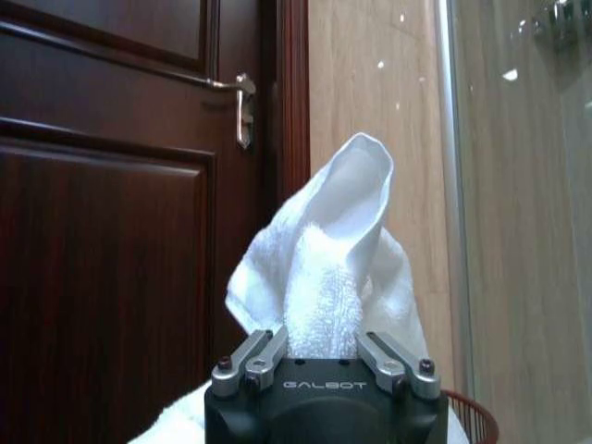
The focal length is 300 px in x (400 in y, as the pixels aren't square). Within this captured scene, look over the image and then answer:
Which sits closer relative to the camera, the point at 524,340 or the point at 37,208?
the point at 37,208

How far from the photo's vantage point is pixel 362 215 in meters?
0.212

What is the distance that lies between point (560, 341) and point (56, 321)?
62.25 inches

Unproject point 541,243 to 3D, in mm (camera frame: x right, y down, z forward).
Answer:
(932, 54, 1170)

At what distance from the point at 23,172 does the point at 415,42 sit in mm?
993

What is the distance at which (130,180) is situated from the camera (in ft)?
2.046

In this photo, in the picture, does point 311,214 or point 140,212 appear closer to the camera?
point 311,214

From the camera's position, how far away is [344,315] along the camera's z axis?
177 mm

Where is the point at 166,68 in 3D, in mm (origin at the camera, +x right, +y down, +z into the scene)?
(-300, -262, 674)

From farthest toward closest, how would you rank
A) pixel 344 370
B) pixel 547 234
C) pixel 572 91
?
pixel 572 91, pixel 547 234, pixel 344 370

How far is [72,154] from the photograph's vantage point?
581mm

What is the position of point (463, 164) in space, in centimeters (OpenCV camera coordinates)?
(49.6, -14.0, 92.2)

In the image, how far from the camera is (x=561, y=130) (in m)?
1.331

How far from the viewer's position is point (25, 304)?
535 millimetres

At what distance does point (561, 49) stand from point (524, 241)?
75.6 centimetres

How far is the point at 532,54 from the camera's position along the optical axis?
50.12 inches

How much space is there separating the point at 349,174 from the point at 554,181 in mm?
1463

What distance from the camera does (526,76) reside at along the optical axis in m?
1.233

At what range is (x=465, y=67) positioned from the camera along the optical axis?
1001 millimetres

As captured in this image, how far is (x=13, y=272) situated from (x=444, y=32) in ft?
3.869

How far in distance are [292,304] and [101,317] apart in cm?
56.6

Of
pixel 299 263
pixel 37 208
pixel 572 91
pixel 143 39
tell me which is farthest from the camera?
pixel 572 91

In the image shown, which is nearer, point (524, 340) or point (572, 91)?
point (524, 340)
